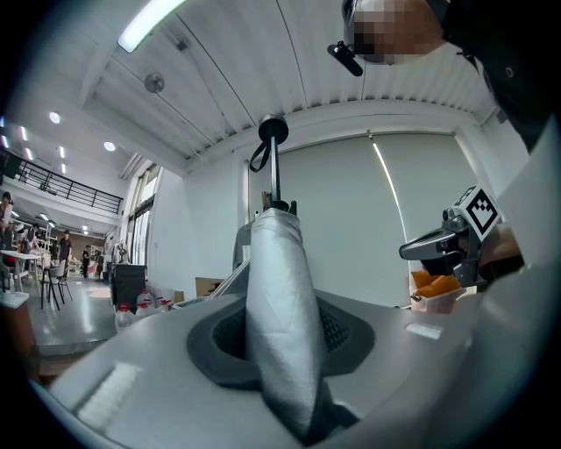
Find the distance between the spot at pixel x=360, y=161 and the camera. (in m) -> 1.35 m
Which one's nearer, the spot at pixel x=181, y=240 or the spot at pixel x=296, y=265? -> the spot at pixel x=296, y=265
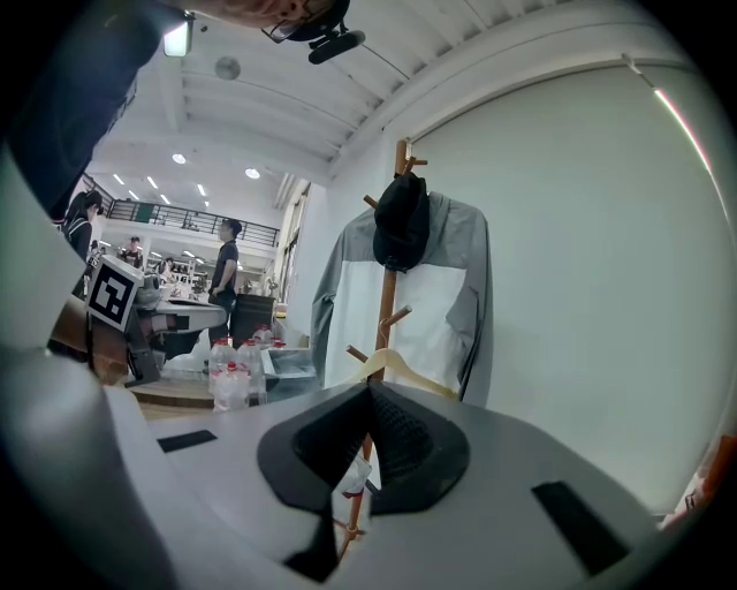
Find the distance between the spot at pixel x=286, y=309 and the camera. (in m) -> 3.13 m
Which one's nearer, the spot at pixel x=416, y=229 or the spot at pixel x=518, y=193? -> the spot at pixel x=416, y=229
